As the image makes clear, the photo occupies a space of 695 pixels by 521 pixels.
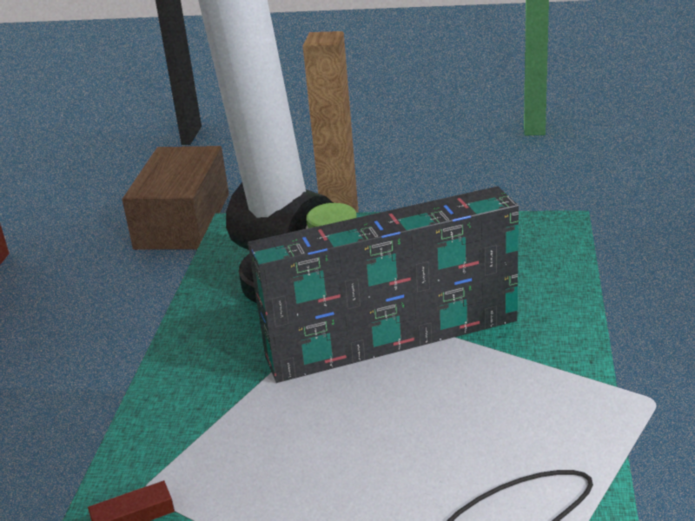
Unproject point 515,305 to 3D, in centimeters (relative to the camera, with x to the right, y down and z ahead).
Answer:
(21.9, 5.8, 129.6)

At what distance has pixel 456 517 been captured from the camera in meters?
1.02

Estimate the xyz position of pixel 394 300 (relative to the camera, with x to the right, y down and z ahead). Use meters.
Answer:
(0.059, 0.049, 1.232)

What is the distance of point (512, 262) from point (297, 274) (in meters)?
0.28

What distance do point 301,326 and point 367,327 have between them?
87 millimetres

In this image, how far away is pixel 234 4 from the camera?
116.1 centimetres

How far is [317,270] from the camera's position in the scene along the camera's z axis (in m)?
1.18

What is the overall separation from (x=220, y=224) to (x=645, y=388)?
1.40 meters

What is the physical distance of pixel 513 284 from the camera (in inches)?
50.34

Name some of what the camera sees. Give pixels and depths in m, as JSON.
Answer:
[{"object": "block", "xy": [135, 504], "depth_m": 1.045}, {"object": "box", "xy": [386, 281], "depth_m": 1.215}]

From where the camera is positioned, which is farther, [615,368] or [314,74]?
[615,368]

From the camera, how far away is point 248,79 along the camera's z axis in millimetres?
1216

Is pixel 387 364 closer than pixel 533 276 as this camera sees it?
Yes

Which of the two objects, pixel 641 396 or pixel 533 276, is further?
pixel 533 276

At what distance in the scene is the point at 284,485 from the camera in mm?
1082

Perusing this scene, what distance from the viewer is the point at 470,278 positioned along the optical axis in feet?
4.11

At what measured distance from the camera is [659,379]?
257.2cm

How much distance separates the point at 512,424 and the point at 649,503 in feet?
4.02
